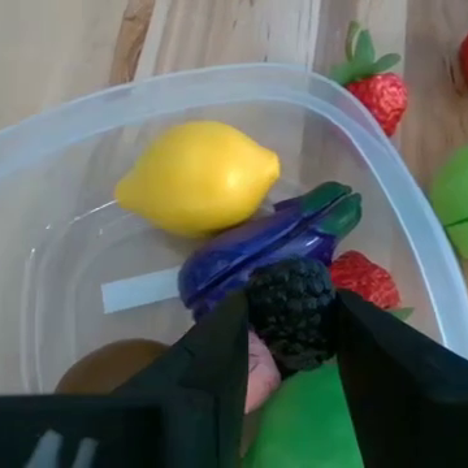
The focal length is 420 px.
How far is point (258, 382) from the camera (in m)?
0.118
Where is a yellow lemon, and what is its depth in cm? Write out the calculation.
Position in the image: (198, 182)
Endpoints: (148, 146), (251, 215)
Span in the image = sqrt((251 - 148)^2 + (215 - 146)^2) = 124 px
Actual span ≈ 4.5 cm
Depth = focal length * actual span / span in the image = 420 * 4.5 / 124 = 15.2 cm
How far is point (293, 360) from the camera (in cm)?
10.2
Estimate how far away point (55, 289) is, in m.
0.175
